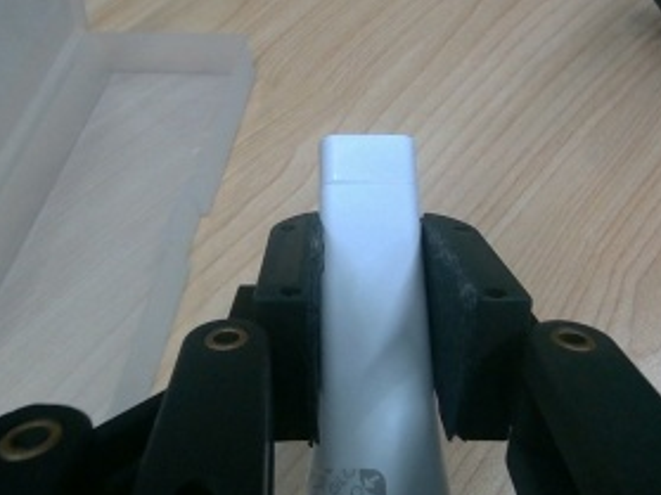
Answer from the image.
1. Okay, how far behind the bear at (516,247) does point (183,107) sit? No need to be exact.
I can't tell, because I don't see any bear.
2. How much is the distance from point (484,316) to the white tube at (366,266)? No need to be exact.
I'd say 3 cm.
